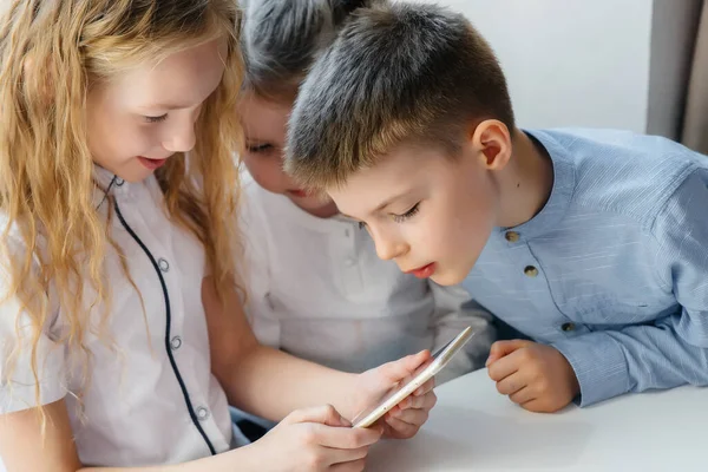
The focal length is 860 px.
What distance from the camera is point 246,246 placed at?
1.15 metres

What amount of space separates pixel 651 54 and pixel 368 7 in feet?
1.57

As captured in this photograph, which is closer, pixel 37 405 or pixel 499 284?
pixel 37 405

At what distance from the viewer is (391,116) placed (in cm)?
85

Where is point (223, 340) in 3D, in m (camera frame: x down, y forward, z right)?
(0.13, 1.08, -0.16)

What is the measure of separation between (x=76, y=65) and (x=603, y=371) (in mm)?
631

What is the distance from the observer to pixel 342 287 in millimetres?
1167

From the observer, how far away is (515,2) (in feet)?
4.25

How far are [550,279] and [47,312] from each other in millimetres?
564

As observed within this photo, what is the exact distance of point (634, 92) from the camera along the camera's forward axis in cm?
126

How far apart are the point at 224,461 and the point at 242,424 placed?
0.31 meters

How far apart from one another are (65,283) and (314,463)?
30 centimetres

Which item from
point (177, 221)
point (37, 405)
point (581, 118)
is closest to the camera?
point (37, 405)

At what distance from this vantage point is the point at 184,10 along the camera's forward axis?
835 millimetres

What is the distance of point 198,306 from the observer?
3.33 feet

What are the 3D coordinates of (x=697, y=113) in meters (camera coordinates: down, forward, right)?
(-0.18, 1.27, 0.51)

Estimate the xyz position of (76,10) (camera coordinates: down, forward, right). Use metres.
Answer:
(-0.21, 0.80, -0.26)

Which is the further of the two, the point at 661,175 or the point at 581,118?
the point at 581,118

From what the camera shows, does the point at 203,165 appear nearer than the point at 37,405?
No

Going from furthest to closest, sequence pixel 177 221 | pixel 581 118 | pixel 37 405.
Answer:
pixel 581 118, pixel 177 221, pixel 37 405

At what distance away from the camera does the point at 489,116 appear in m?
0.90

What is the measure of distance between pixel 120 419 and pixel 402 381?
308 mm

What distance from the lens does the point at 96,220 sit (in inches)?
33.8
